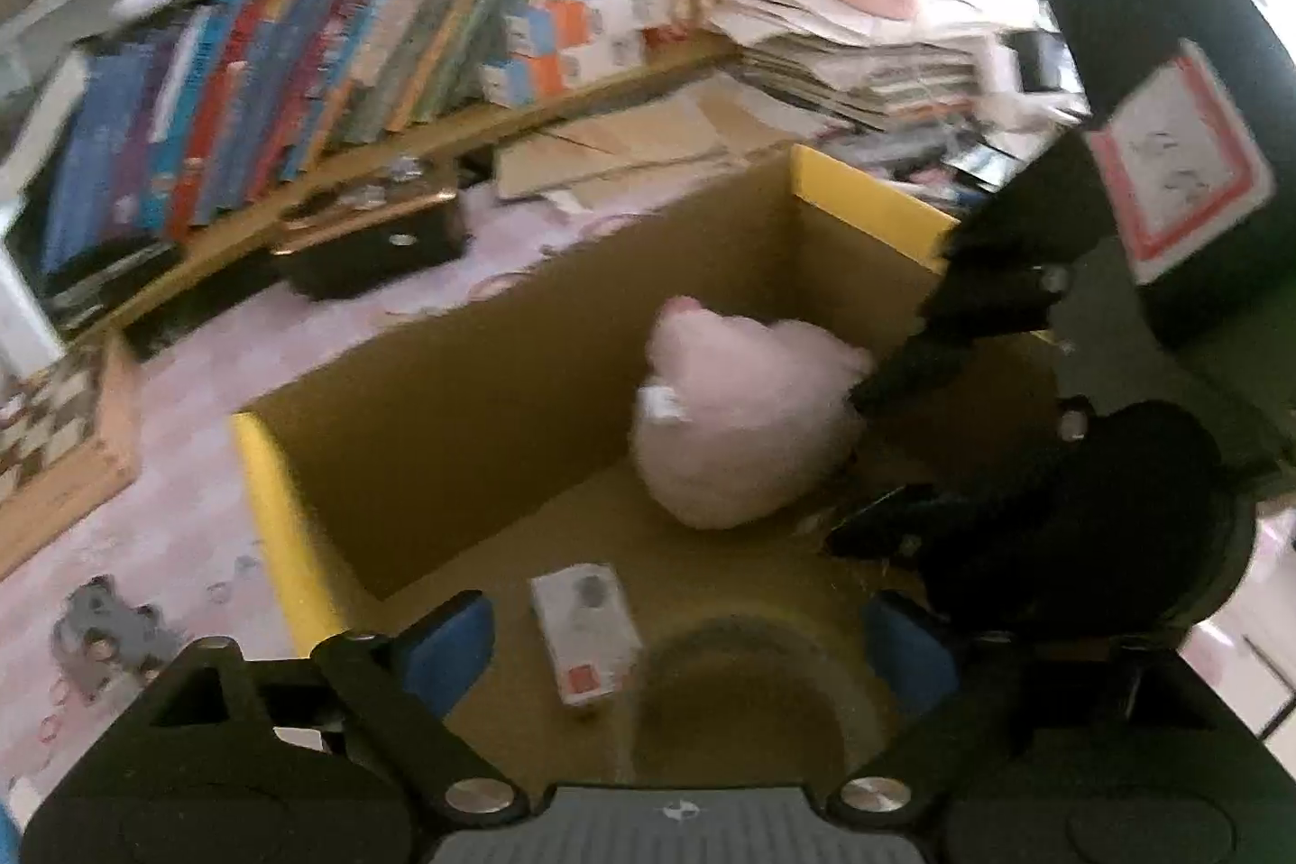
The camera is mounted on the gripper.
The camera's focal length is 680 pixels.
further back: the pink desk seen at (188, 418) or the toy:
The pink desk
more remote of the card box and the dark case:
The dark case
